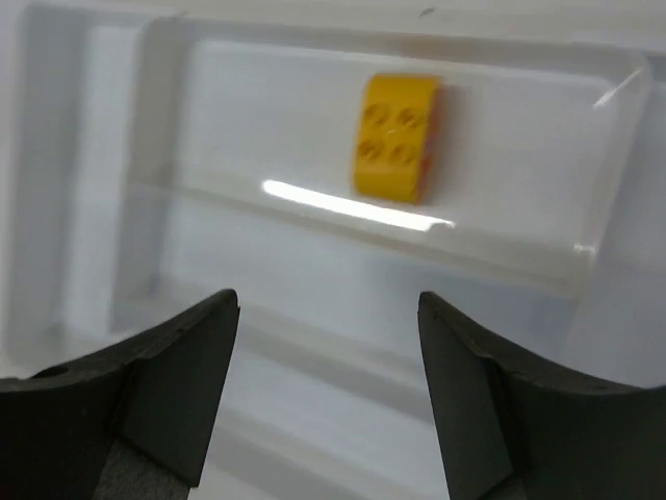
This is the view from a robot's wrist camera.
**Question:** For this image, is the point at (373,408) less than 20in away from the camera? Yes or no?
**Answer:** Yes.

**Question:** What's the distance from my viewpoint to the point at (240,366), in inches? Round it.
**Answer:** About 11in.

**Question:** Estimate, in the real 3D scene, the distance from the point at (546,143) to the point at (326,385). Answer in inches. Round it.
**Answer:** About 7in.

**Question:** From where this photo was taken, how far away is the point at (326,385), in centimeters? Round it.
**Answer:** About 25cm.

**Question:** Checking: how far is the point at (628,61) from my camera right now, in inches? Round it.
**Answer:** About 7in.

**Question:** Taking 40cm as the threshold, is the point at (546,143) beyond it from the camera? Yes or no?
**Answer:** No.

